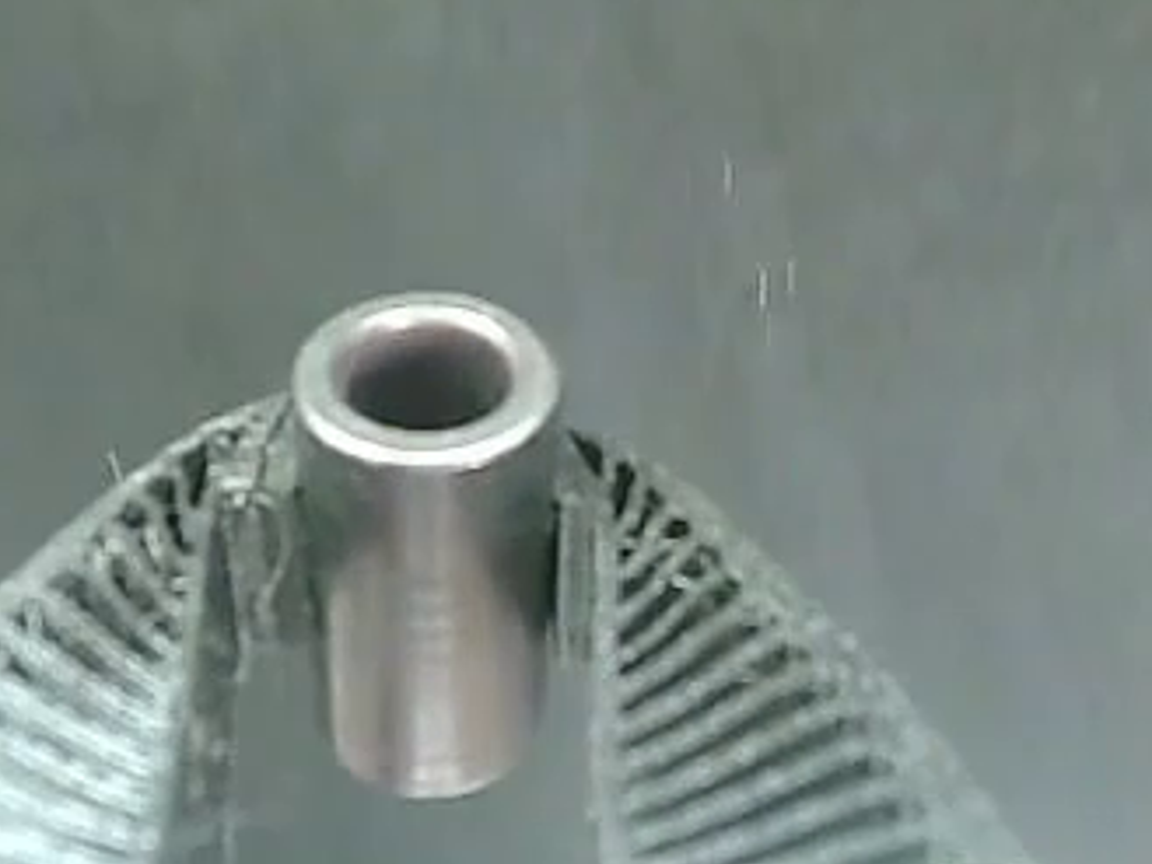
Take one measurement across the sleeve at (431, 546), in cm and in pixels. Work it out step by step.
Physical size: about 1.9 cm
Edge pixels: (311, 553), (555, 539)
Size in the image = sqrt((555 - 311)^2 + (553 - 539)^2) = 244 px
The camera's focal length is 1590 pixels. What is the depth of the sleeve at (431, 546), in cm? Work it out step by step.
Distance from the camera = focal length * physical size / size in the image = 1590 * 1.9 / 244 = 12.4 cm
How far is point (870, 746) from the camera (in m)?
0.092
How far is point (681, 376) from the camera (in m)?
0.276
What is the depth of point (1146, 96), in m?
0.269
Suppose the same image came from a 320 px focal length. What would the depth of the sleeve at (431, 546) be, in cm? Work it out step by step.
Distance from the camera = focal length * physical size / size in the image = 320 * 1.9 / 244 = 2.5 cm
